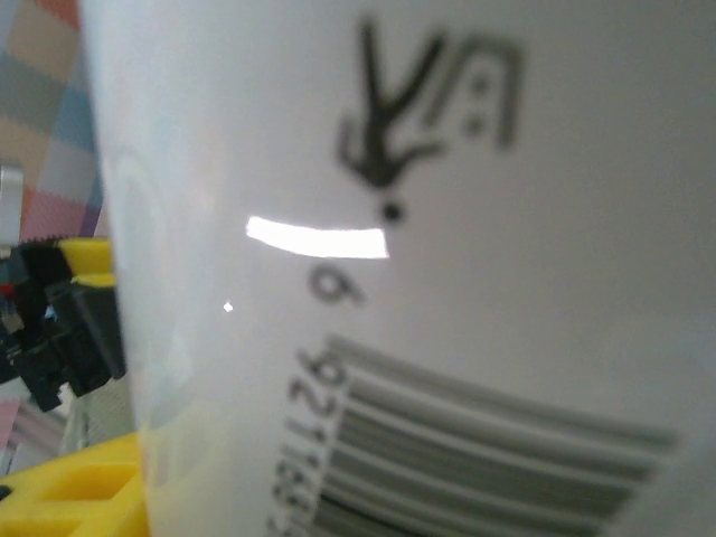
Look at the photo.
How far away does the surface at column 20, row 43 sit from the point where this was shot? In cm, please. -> I'd estimate 63.6 centimetres.
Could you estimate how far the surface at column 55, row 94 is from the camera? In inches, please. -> The camera is 27.1 inches from the surface at column 55, row 94.
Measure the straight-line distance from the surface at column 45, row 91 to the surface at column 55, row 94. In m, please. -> They're about 0.015 metres apart.
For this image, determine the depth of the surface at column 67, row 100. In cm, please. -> 70.4 centimetres.
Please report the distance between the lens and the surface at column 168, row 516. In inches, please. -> Close to 2.6 inches.
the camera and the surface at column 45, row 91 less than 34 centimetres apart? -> nope
